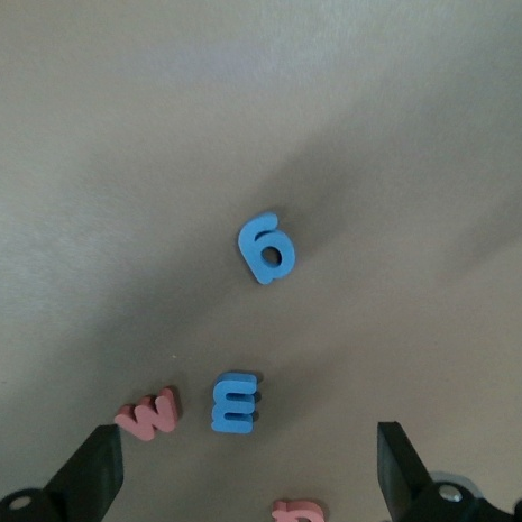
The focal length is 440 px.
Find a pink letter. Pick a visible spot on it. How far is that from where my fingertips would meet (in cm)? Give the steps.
Where the fingertips would meet: pixel (250, 429), depth ~ 16.4 cm
Pink letter: pixel (287, 513), depth ~ 27.7 cm
Forward = object depth - fingertip depth = 27.7 - 16.4 = 11.3 cm
Right of the fingertips ~ 1.7 cm
Down from the fingertips ~ 9.6 cm
Distance = sqrt(forward**2 + right**2 + down**2) = sqrt(11.3**2 + 1.7**2 + 9.6**2) = 14.9 cm
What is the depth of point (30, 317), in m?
0.232
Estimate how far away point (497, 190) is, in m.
0.213
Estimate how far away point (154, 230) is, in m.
0.217
